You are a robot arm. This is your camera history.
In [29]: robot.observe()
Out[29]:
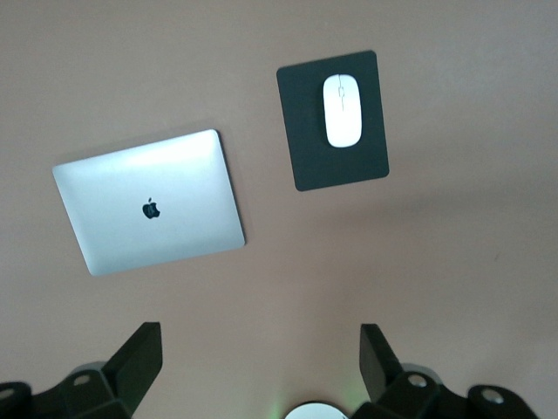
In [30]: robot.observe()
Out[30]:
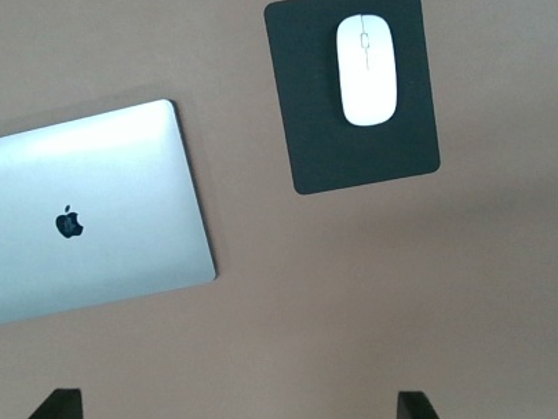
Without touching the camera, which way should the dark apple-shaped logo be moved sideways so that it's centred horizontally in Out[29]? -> Right.
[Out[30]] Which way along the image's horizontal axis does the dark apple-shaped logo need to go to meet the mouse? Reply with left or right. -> Right.
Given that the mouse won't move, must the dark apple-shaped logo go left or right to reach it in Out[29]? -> Right.
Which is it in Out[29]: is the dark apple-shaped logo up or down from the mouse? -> Down.
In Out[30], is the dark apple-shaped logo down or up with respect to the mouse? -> Down.
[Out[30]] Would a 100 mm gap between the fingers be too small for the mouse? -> No.
